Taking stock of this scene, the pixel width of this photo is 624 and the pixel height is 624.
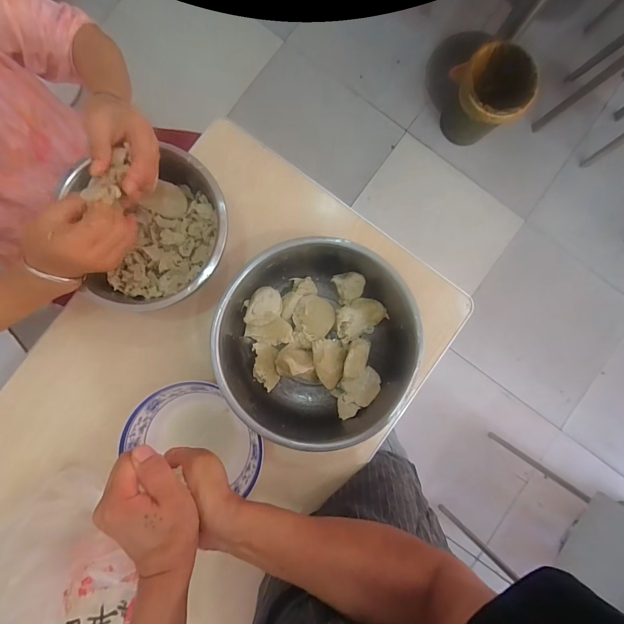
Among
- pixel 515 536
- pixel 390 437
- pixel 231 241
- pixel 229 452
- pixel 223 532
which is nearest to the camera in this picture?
pixel 223 532

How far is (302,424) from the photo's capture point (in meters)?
0.523

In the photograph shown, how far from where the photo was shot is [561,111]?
1.218 meters

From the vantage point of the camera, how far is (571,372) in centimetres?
134.6

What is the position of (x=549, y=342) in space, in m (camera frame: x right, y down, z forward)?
(0.953, 0.124, 1.341)

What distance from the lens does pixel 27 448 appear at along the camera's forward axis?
20.98 inches

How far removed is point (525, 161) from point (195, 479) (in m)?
1.577

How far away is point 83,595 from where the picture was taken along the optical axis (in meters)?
0.505

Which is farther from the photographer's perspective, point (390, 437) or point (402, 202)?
point (402, 202)

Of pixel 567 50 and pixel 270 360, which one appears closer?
pixel 270 360

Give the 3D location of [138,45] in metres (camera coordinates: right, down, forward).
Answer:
(-0.719, -1.105, 1.381)

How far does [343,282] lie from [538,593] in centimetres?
39.1

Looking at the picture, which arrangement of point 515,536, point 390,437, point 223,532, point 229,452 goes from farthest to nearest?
point 515,536 > point 390,437 > point 229,452 > point 223,532

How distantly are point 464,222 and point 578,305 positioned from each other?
1.745 feet

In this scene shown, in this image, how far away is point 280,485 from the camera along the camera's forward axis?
544 mm

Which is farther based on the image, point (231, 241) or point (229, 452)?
point (231, 241)

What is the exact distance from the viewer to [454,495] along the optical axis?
134.9cm

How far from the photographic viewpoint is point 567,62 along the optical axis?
50.81 inches

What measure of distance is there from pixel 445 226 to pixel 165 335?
118.5 centimetres

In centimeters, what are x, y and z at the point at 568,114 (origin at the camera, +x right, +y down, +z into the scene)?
(92.9, -71.3, 120.7)

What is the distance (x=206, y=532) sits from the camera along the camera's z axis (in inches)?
12.86

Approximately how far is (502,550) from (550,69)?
188.9cm

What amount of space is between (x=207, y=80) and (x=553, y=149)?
1396 millimetres
